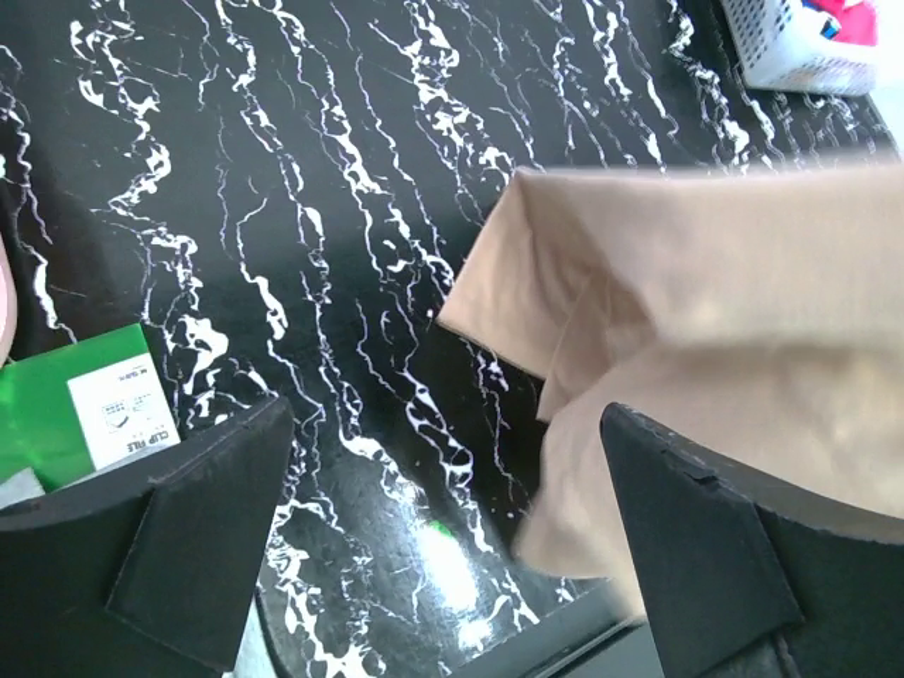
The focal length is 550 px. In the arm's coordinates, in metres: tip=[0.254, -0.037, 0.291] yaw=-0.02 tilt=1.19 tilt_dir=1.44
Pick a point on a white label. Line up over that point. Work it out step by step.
White label: pixel (120, 403)
Spot straight below the gripper: (339, 478)
Offset right in the image: about -0.149 m
Offset up in the image: about 0.042 m
Image right, in the arm's axes = (cos(yaw), sin(yaw)) = (cos(-0.02), sin(-0.02)) = (1.000, -0.020)
Image up, in the arm's axes = (-sin(yaw), cos(yaw)) = (0.020, 1.000)
Move = offset right * image right + offset up * image up = -0.149 * (1.000, -0.020) + 0.042 * (0.020, 1.000) = (-0.148, 0.045) m
New position = tip + move = (0.254, -0.037) + (-0.148, 0.045) = (0.106, 0.008) m
Distance to move = sqrt((-0.148)^2 + 0.045^2) = 0.155 m
Already lined up (within 0.02 m)? 0.155 >= 0.02, so no
